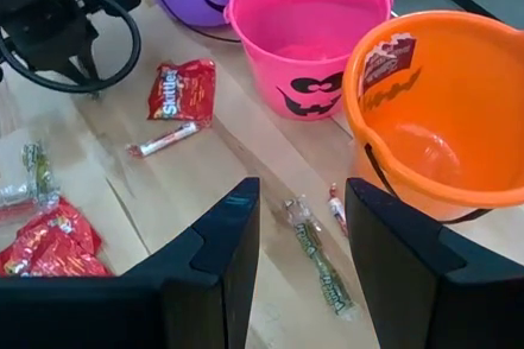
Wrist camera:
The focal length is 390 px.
From the viewpoint of this photo, the round pink plastic bucket at (x=309, y=0) is 43 centimetres away.
Looking at the orange bucket at (x=465, y=110) and the red squarish candy packet at (x=180, y=101), the camera sits closer to the orange bucket.
The red squarish candy packet at (x=180, y=101) has a width of 7 centimetres.
In the real scene, the red squarish candy packet at (x=180, y=101) and the orange bucket at (x=465, y=110) are separated by 29 centimetres, point to point.
